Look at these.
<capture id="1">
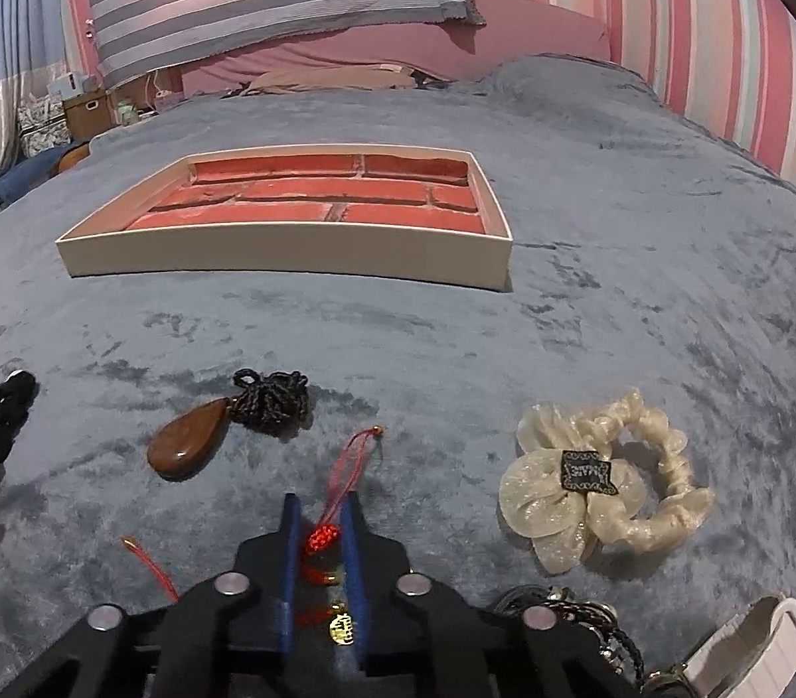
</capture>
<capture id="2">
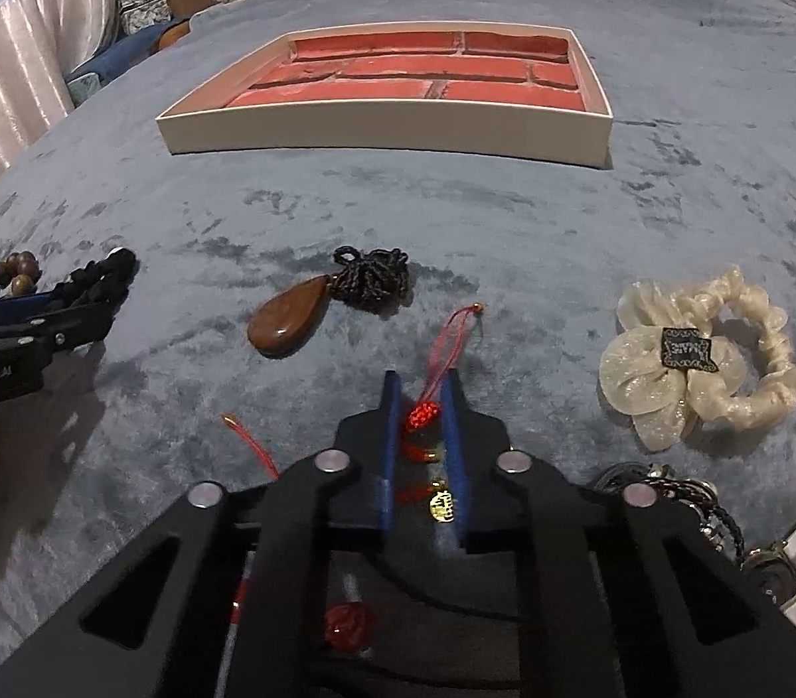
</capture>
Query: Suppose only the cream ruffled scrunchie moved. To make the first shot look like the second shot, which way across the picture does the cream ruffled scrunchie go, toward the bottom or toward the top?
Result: toward the top
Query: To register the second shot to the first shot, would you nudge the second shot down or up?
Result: down
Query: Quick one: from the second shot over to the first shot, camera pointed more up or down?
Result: up
